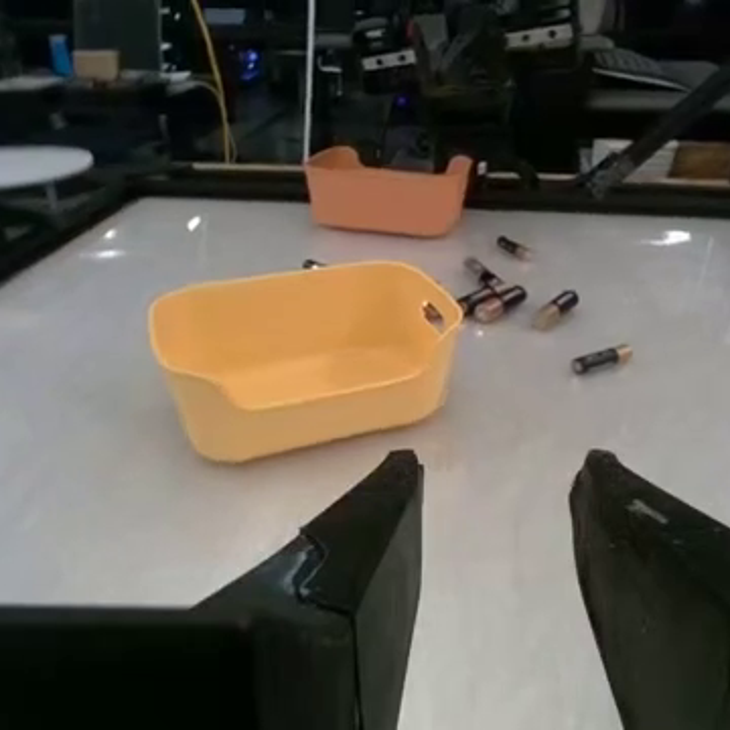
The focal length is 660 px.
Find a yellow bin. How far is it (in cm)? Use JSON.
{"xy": [303, 353], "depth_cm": 40.6}
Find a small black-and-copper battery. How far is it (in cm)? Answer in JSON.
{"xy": [509, 297], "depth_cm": 47.8}
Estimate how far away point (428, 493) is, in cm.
31.3
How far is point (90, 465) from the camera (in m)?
0.327
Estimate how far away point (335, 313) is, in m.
0.407
